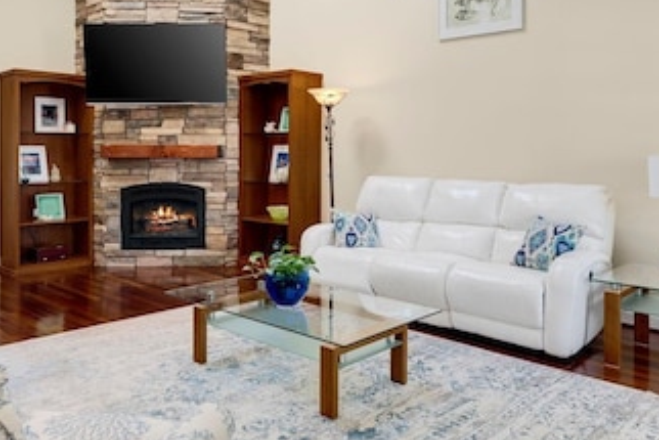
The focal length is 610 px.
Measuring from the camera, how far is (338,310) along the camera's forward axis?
3356 mm

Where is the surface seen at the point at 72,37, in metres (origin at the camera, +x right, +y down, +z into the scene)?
(-2.77, -1.97, 6.29)

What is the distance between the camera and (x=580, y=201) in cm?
408

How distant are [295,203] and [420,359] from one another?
2.55 meters

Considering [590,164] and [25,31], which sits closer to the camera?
[590,164]

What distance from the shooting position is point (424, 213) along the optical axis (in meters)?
4.84

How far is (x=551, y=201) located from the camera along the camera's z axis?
4.19 meters

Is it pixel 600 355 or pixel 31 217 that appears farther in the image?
pixel 31 217

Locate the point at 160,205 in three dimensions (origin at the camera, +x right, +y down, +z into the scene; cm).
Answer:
(-178, -17, 638)

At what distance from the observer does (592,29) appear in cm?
424

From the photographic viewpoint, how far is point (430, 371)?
11.2 ft

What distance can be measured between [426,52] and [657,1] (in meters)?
1.79

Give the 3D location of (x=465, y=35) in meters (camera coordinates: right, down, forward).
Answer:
(1.11, -1.52, 4.87)

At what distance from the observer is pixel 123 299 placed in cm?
500

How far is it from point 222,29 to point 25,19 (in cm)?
202

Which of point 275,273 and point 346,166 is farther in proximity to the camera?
point 346,166

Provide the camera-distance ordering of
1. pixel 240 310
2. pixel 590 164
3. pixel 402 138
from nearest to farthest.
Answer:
pixel 240 310
pixel 590 164
pixel 402 138

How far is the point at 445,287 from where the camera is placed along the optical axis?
396 centimetres

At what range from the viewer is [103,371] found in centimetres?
340

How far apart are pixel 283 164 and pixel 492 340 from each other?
3.05 meters

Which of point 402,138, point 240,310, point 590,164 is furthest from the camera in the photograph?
point 402,138

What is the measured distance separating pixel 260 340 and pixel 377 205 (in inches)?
89.1

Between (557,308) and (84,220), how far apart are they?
186 inches
